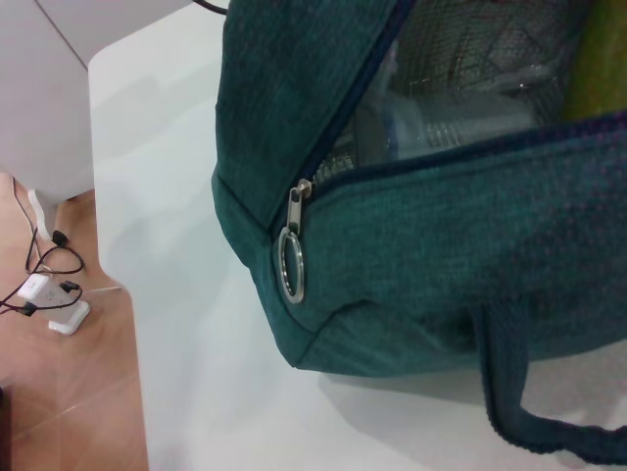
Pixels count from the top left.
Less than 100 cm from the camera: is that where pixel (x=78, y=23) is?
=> no
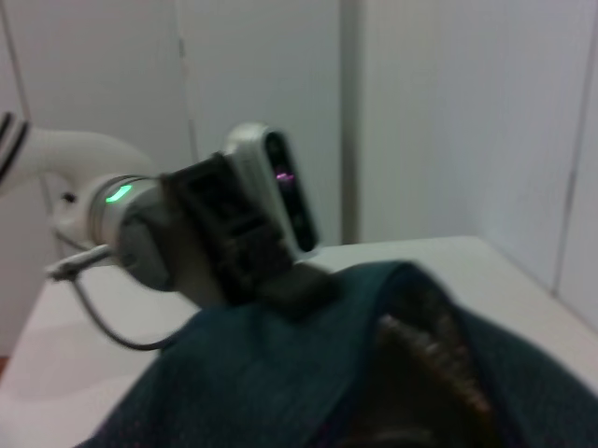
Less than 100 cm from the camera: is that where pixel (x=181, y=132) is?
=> no
